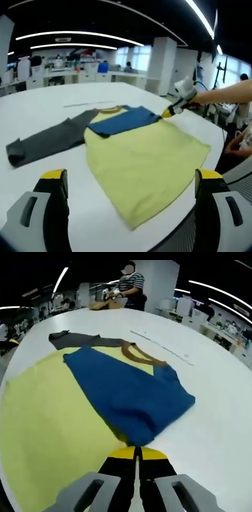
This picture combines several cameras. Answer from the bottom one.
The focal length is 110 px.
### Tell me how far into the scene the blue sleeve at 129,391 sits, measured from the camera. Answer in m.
0.185 metres

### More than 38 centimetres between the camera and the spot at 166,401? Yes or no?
no

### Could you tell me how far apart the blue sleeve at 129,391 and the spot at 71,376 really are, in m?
0.128 metres

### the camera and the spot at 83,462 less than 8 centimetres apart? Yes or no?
no

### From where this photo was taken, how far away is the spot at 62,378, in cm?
21.1 centimetres

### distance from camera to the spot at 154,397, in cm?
17.9 centimetres

